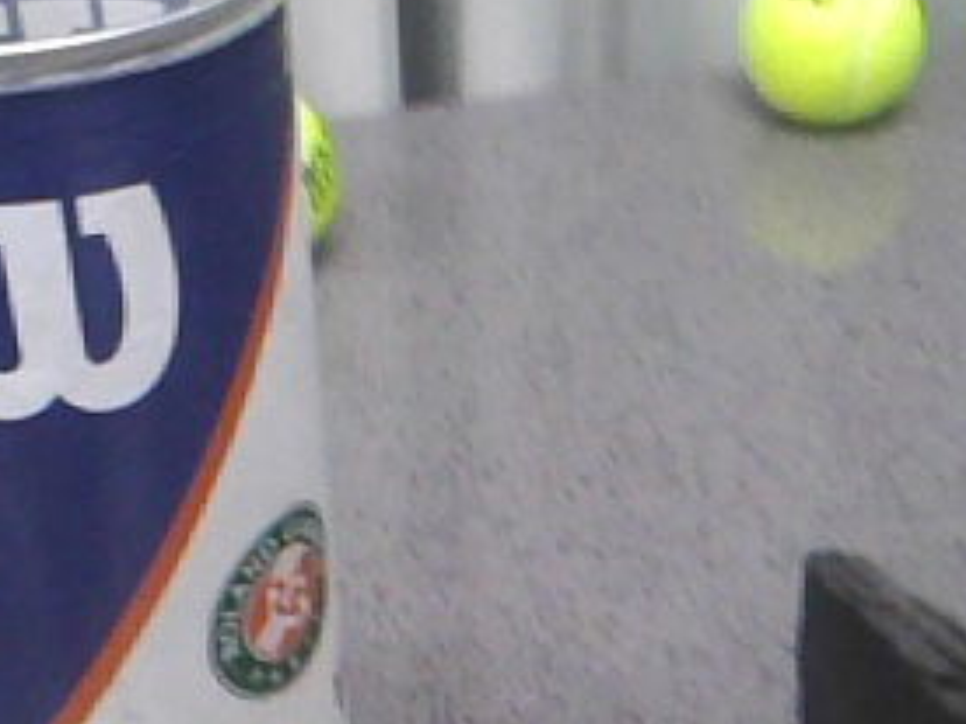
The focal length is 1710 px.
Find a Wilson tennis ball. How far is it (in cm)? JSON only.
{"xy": [831, 15], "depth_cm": 63.2}
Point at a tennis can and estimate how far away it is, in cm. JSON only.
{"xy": [15, 78], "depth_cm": 19.2}
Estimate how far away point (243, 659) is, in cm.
24.6
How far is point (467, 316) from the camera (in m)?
0.55
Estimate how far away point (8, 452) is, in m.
0.22
